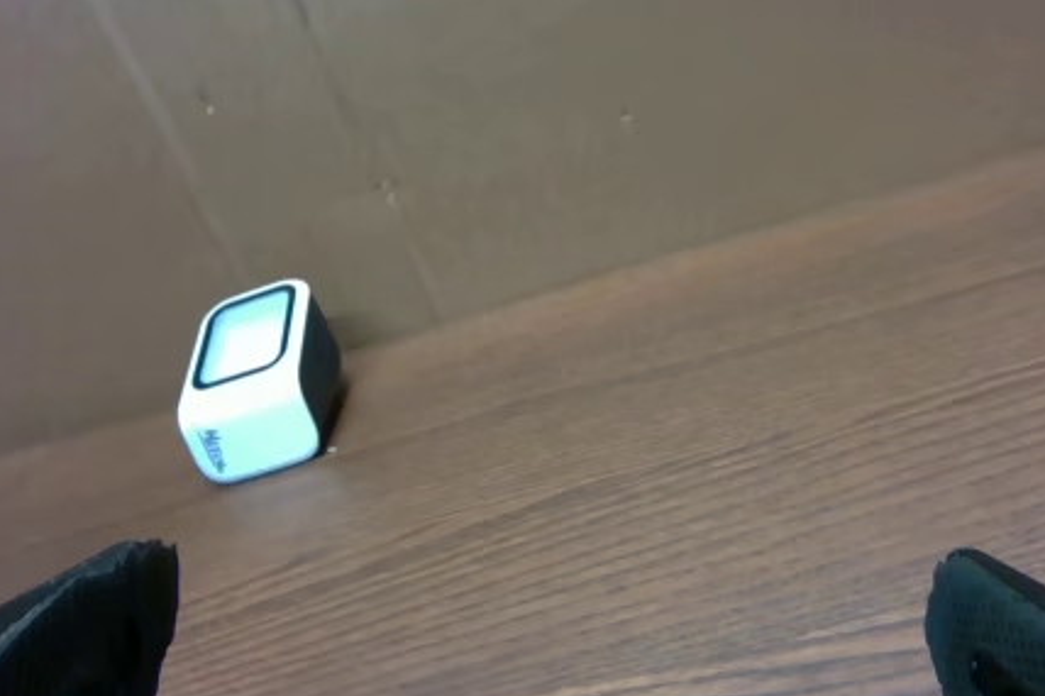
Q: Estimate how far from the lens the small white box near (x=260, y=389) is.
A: approximately 51.1 cm
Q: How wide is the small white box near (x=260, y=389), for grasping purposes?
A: approximately 11.2 cm
